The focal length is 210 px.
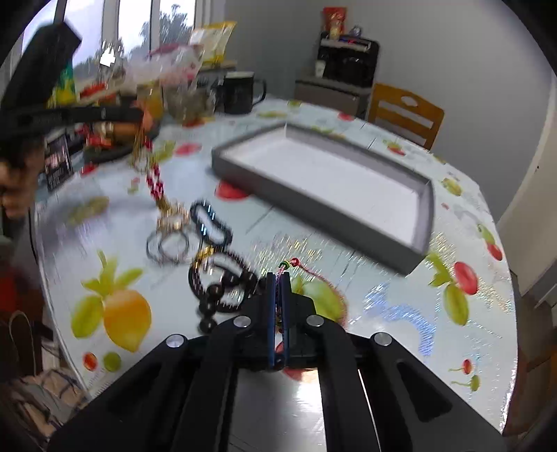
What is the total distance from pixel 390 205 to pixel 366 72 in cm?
120.6

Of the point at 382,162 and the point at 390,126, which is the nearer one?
the point at 382,162

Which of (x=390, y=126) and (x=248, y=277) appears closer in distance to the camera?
(x=248, y=277)

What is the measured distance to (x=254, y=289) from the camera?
0.17 metres

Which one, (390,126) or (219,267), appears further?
(390,126)

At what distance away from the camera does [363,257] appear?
20.8 cm

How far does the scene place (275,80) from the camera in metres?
1.32

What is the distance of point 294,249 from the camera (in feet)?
0.69

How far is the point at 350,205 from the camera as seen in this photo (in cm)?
26.4

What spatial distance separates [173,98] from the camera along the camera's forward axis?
0.42 meters

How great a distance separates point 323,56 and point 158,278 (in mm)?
1520

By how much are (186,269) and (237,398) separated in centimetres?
12.0

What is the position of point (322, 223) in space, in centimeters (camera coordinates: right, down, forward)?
(5.0, -0.5, 22.5)

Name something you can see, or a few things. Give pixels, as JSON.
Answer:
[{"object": "blue bead bracelet", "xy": [209, 223]}, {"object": "necklace", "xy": [155, 181]}, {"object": "pink cord bracelet", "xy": [315, 275]}]

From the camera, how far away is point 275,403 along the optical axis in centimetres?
11.0

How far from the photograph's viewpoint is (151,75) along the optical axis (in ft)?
1.30

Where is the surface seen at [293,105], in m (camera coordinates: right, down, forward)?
(0.059, -0.403, 0.621)

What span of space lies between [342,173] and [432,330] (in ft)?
0.84
